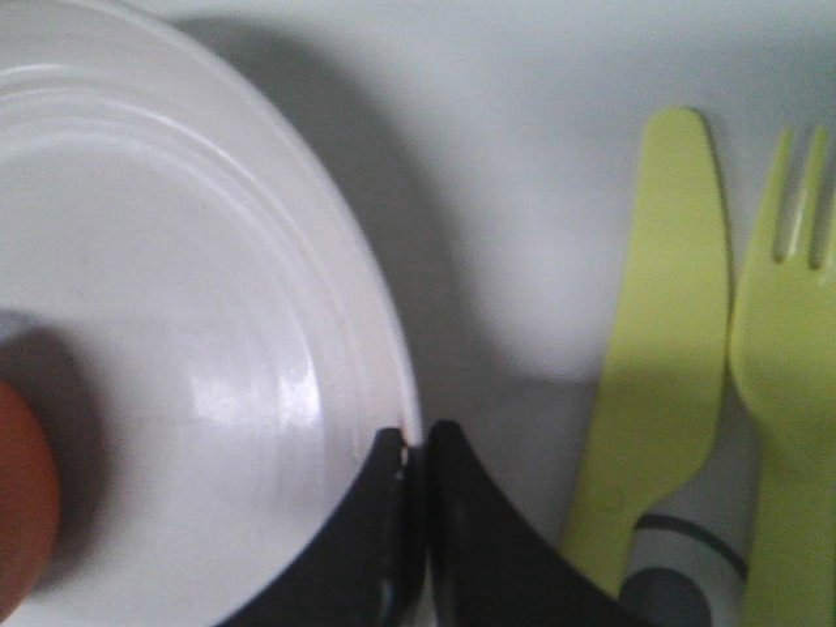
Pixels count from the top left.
- The length of the yellow-green knife is what, in cm?
= 8.8
- Not the pixel distance, the real one: how far is the plate @ (201, 342) from the orange @ (28, 464), in cm?
= 4.6
- Camera distance of the plate @ (201, 342), in cm?
= 15.1
